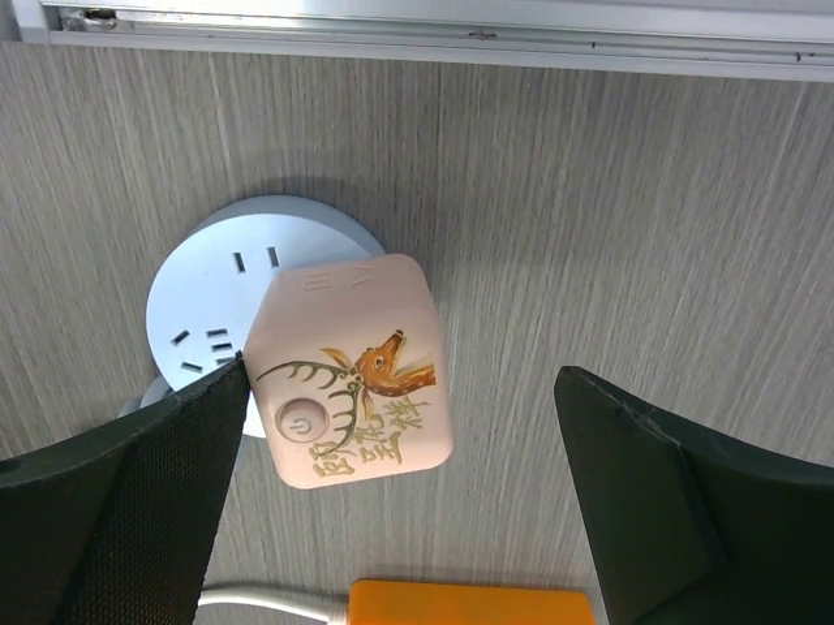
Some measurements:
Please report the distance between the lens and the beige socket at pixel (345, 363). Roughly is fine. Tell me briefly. Approximately 6 in.
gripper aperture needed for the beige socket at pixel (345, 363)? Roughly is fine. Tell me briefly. Looks like 2 in.
